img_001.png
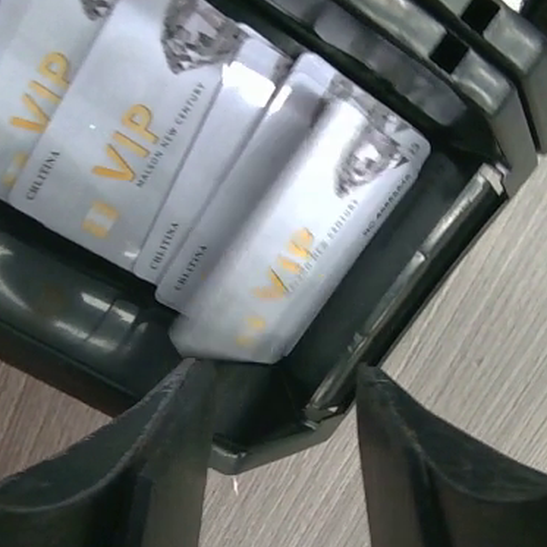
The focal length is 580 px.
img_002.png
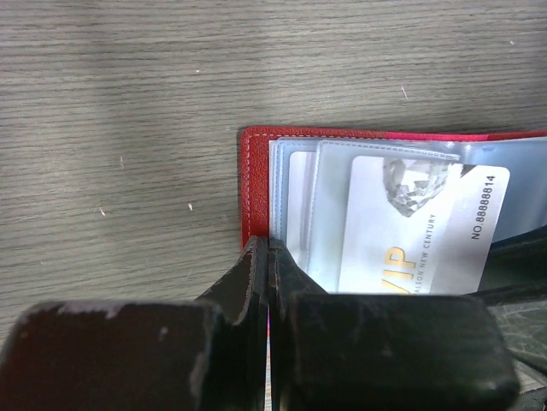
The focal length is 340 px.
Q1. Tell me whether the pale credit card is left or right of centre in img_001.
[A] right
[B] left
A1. [A]

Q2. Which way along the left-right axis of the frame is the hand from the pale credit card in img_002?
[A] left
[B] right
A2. [A]

